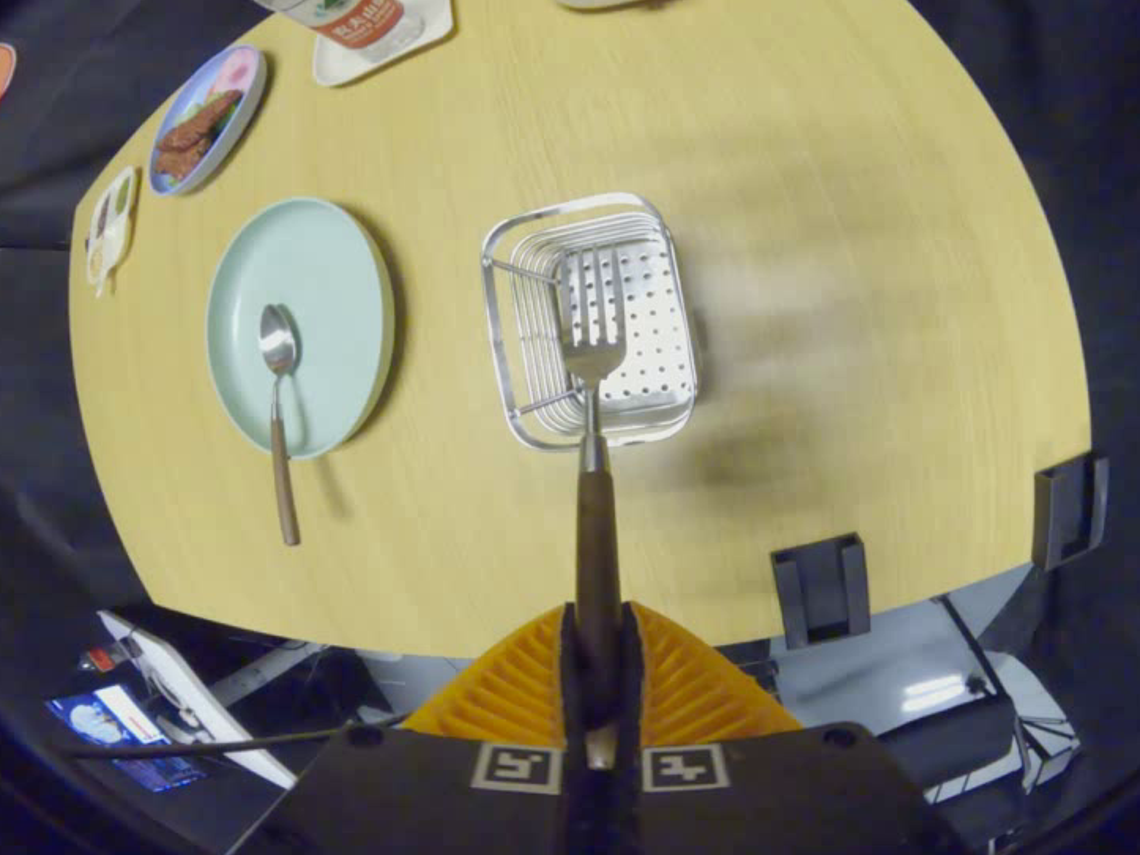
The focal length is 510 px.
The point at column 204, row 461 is 0 millimetres above the table.
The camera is 275 millimetres above the table.
